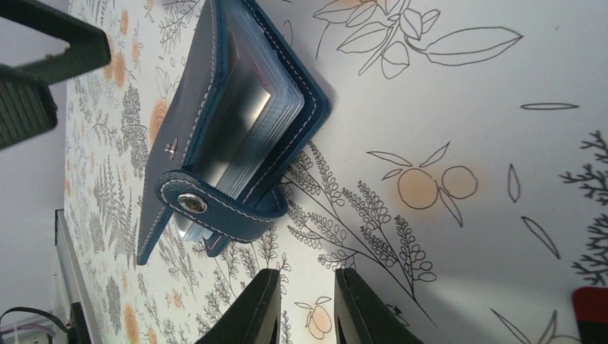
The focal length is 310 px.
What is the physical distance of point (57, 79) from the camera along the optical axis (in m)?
0.137

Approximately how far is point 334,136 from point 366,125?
0.013 m

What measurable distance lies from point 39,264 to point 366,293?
2.551 ft

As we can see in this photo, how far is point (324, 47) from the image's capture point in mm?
102

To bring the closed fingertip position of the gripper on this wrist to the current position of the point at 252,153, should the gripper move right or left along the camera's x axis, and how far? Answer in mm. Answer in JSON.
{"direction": "left", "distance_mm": 19}

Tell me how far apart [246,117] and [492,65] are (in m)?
0.065

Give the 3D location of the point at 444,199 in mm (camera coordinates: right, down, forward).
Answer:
(35, 6, 78)

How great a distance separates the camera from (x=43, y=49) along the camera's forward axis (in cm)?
43.3

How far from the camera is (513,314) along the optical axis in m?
0.068

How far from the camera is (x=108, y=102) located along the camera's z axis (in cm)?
29.3

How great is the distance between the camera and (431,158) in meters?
0.079

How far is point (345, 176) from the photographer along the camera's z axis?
0.099 m

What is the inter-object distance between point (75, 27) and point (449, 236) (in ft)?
0.535

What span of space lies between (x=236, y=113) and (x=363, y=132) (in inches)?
1.54

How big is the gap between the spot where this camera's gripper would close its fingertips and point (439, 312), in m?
0.037

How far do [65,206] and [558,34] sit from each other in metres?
0.659

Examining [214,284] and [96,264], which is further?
[96,264]

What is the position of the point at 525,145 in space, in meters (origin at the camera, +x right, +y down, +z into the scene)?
(0.047, -0.006, 0.065)

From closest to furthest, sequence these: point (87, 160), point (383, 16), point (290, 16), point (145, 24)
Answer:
point (383, 16) < point (290, 16) < point (145, 24) < point (87, 160)

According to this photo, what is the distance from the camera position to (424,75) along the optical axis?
79 millimetres

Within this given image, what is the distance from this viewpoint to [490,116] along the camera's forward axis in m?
0.069

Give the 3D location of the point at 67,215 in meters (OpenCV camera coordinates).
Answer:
(-0.407, 0.069, 0.520)

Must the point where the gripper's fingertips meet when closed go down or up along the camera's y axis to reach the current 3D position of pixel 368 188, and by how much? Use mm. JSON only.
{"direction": "up", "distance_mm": 30}

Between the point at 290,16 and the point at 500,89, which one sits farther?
the point at 290,16

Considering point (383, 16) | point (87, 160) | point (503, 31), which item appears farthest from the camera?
point (87, 160)

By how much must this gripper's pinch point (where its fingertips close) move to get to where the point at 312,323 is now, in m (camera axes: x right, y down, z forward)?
(0.001, 0.021, 0.018)

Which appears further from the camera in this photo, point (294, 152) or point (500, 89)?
point (294, 152)
